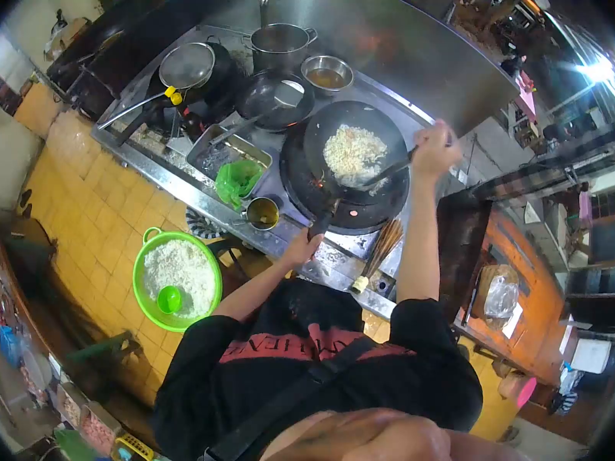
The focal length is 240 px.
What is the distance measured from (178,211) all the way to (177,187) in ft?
2.329

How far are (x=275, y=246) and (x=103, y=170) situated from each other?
5.261ft

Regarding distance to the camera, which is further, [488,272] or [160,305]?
[160,305]

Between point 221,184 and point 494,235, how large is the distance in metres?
1.005

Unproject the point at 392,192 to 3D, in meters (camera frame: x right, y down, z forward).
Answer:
(0.289, -0.130, 0.763)

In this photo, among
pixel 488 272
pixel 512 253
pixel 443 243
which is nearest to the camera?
pixel 488 272

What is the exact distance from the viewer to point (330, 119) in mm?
748

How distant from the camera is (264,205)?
2.480ft

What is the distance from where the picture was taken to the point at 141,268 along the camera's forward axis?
0.701 metres

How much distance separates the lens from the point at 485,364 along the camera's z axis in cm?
142.8

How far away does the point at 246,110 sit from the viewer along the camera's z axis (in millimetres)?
777

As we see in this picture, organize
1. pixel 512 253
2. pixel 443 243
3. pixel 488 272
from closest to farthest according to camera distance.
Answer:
pixel 488 272 < pixel 512 253 < pixel 443 243

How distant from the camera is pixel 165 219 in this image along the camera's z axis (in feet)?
4.239

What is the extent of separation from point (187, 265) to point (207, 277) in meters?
0.092

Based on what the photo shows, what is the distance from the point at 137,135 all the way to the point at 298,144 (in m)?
0.707

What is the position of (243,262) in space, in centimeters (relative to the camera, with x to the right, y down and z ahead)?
(-38.2, 19.4, 137.9)

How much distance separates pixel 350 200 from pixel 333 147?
19.8cm

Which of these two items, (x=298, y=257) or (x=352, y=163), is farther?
(x=352, y=163)

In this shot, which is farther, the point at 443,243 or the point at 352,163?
the point at 443,243

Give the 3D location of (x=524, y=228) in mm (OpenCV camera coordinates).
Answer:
(2776, -32, 2073)

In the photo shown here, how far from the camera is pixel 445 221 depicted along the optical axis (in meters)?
1.053

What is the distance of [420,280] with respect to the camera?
36.6 centimetres

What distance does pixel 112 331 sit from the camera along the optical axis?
109.6 centimetres
